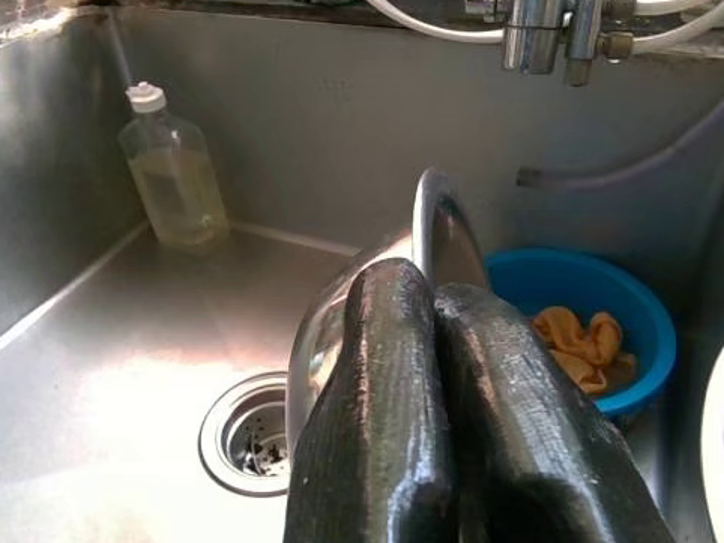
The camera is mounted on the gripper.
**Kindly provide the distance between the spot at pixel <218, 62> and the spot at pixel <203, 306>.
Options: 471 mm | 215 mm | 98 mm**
215 mm

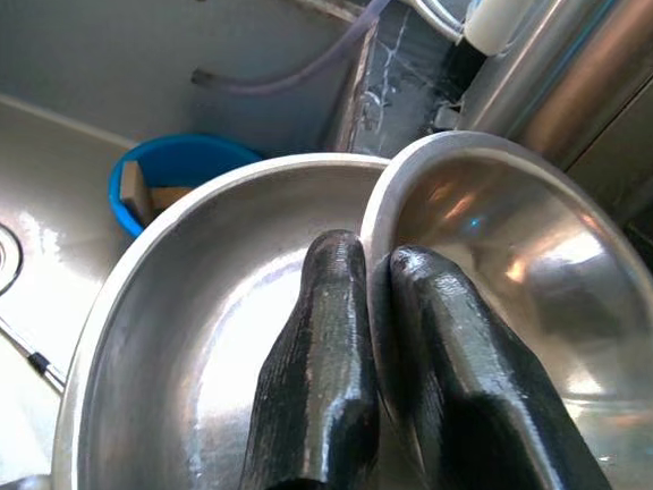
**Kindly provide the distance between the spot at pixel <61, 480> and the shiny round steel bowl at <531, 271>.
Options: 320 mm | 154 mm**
154 mm

